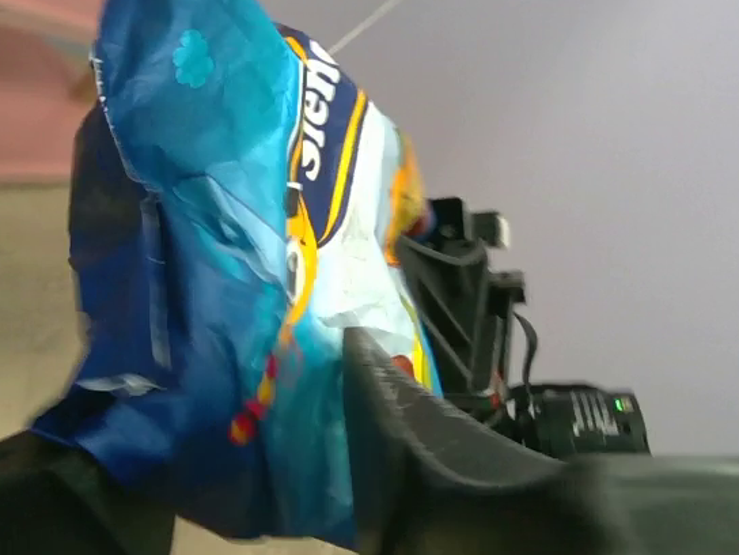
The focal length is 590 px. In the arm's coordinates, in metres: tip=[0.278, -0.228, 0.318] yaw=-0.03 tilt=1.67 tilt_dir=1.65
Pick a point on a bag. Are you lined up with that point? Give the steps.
Bag: at (250, 195)
Where the gripper would land, going straight down: (270, 339)
Error right in the image ~ -0.037 m
Error up in the image ~ -0.006 m, after correcting for the viewing angle (in raw pixels, the point is above the landing spot)
Image right, in the arm's axes = (cos(yaw), sin(yaw)) = (cos(-0.03), sin(-0.03)) = (1.000, -0.030)
Image up, in the arm's axes = (-sin(yaw), cos(yaw)) = (0.030, 1.000)
Move = error right * image right + error up * image up = -0.037 * (1.000, -0.030) + (-0.006) * (0.030, 1.000) = (-0.037, -0.005) m
Goal = tip + move = (0.278, -0.228) + (-0.037, -0.005) = (0.241, -0.233) m
Length of the move = sqrt((-0.037)**2 + (-0.005)**2) = 0.037 m
Lined up (within 0.02 m)? 0.037 >= 0.02, so no
